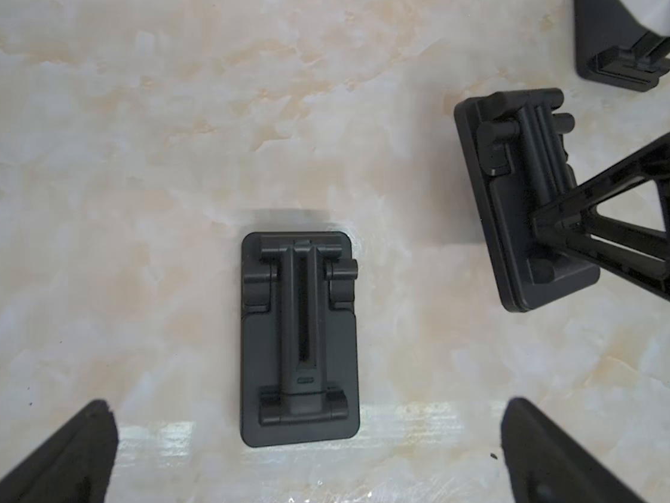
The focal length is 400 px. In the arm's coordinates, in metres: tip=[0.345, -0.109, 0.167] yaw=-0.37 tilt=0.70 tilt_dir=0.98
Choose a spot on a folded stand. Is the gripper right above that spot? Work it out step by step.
Folded stand: pixel (298, 339)
Going straight down, the gripper lands at: (267, 344)
Offset right in the picture ≈ 0.017 m
Offset up in the picture ≈ 0.003 m
Picture right, in the arm's axes = (cos(yaw), sin(yaw)) = (cos(-0.37), sin(-0.37)) = (0.932, -0.362)
Picture up, in the arm's axes = (-sin(yaw), cos(yaw)) = (0.362, 0.932)
Move = offset right × picture right + offset up × picture up = 0.017 × (0.932, -0.362) + 0.003 × (0.362, 0.932) = (0.017, -0.003) m
Target = tip + move = (0.345, -0.109) + (0.017, -0.003) = (0.362, -0.112) m
Distance to move = √(0.017² + (-0.003)²) = 0.017 m
Lined up (within 0.02 m)? 0.017 < 0.02, so yes
